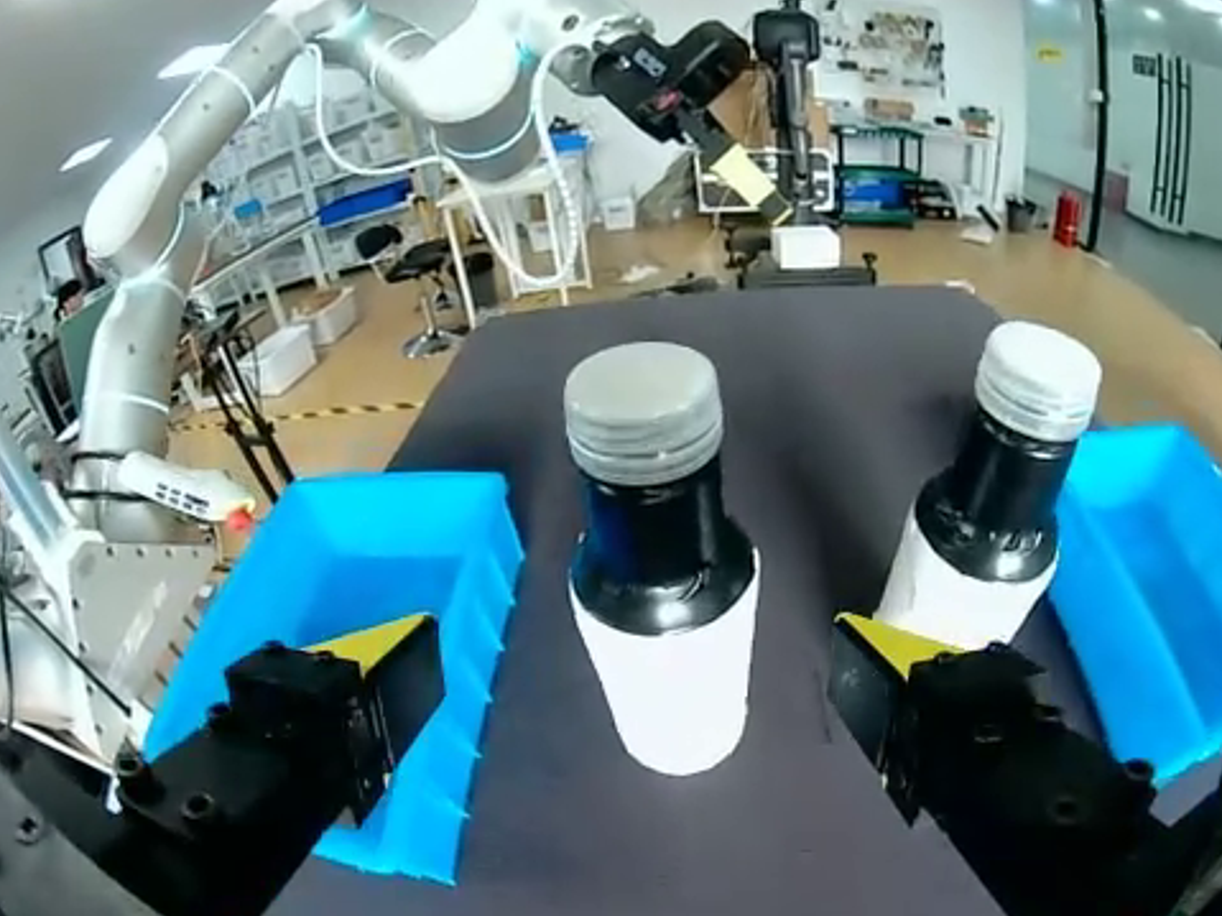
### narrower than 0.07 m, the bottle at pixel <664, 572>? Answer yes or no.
yes

